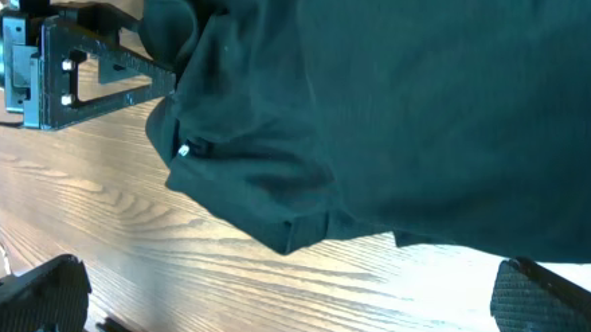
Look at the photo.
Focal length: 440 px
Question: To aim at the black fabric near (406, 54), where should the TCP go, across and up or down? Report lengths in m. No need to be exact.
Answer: Right by 0.06 m, up by 0.01 m

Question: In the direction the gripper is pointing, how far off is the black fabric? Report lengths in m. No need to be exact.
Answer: 0.15 m

